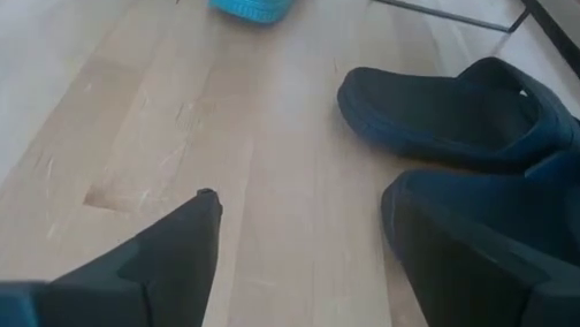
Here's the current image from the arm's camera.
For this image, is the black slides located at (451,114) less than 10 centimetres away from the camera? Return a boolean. false
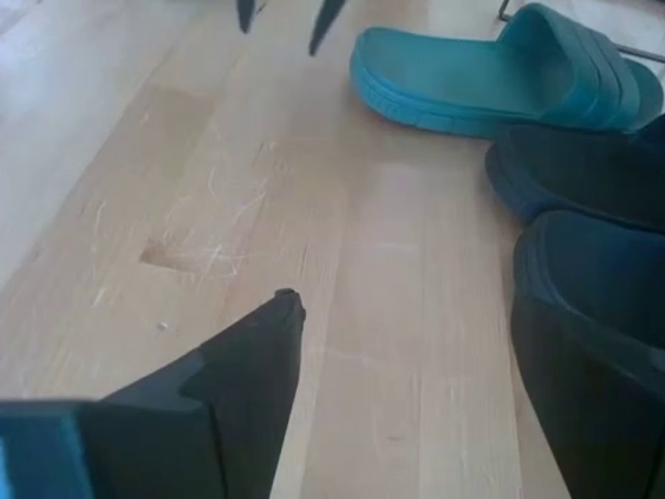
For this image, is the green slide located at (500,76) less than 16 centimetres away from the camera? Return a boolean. false
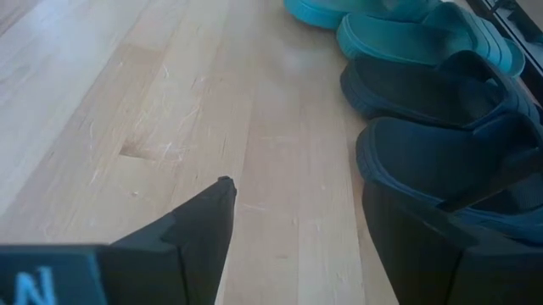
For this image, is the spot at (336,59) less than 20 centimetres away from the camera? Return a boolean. false
